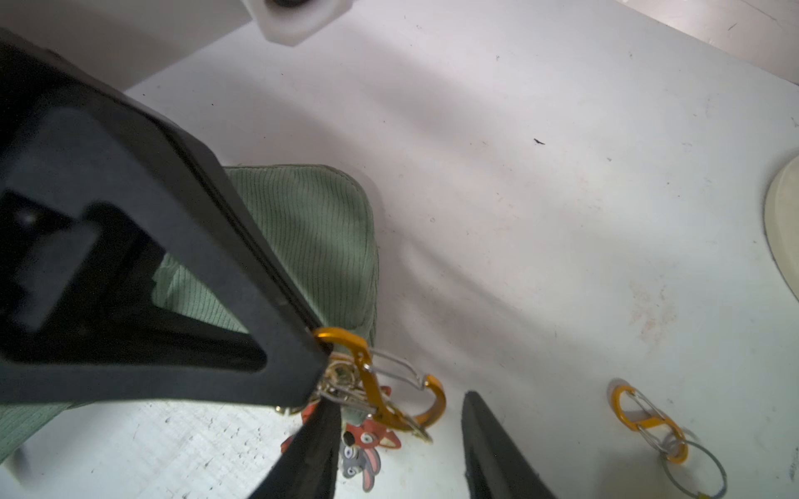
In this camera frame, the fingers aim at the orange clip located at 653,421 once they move down.
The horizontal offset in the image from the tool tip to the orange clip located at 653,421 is 16.7 centimeters right.
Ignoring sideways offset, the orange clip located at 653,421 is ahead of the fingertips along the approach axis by 5.7 centimeters.
